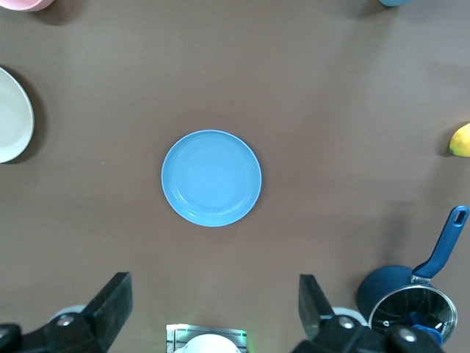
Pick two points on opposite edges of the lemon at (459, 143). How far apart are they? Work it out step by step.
Actual size ≈ 5.1 cm
Edges: (459, 129), (459, 156)
Size in the image = 156 - 129 = 27 px
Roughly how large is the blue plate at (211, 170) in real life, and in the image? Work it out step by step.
Actual size ≈ 20.0 cm
Edges: (161, 178), (261, 178)
Size in the image = 261 - 161 = 100 px
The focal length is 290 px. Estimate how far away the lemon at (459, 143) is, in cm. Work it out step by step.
Distance from the camera = focal length * actual size / size in the image = 290 * 5.1 / 27 = 54.8 cm
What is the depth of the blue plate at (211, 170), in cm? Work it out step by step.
Distance from the camera = focal length * actual size / size in the image = 290 * 20.0 / 100 = 58.0 cm
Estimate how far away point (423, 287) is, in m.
0.55
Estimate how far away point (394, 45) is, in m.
0.51
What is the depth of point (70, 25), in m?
0.52
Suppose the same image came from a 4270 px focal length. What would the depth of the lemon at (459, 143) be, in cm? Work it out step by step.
Distance from the camera = focal length * actual size / size in the image = 4270 * 5.1 / 27 = 806.6 cm
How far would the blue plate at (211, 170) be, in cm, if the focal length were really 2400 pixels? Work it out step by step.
Distance from the camera = focal length * actual size / size in the image = 2400 * 20.0 / 100 = 480.0 cm
